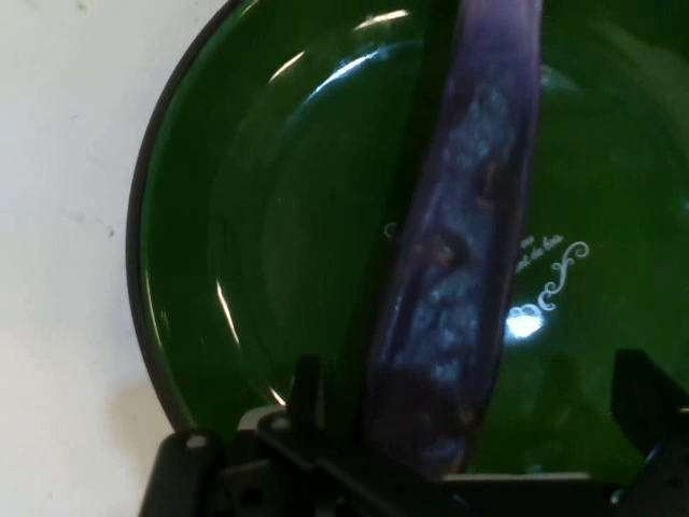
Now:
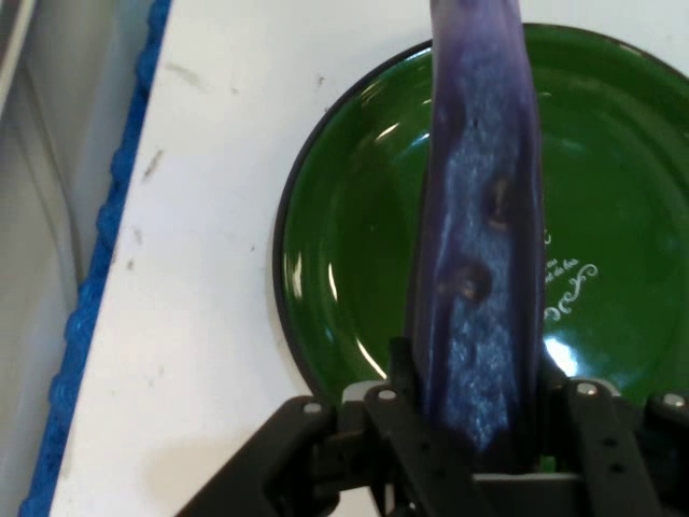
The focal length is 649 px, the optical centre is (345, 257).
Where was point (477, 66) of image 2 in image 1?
moved
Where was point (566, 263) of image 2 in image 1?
[547, 241]
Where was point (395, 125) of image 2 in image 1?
[301, 53]
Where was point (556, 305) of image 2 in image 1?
[534, 300]
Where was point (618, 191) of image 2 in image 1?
[616, 138]
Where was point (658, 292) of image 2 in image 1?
[671, 277]
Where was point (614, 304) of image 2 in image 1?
[612, 295]
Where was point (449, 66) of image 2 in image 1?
moved
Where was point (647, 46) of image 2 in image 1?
out of view
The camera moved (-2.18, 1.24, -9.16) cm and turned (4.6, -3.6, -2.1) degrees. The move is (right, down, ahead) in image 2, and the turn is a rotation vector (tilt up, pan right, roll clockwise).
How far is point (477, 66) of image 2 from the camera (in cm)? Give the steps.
Same point in image 1: it moved, so can't triangulate
Estimated depth ≈ 16.4 cm
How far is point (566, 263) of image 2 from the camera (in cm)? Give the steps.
Same point in image 1: (547, 241)
Lens distortion: small
With the camera's turn undone = (547, 241) rotated by (-4.6, 3.6, 2.1) degrees = (593, 302)
Disparity in y = 302 − 263 = 39 px
Pixels from centre = 302 − 257 = 45 px
Depth = (focal length × move down − pixels from centre × move ahead) / disparity = (649 × 1.24 − 45 × (-9.16)) / 39 = (804.76 − (-412.2)) / 39 = 1216.96 / 39 = 31.2 cm
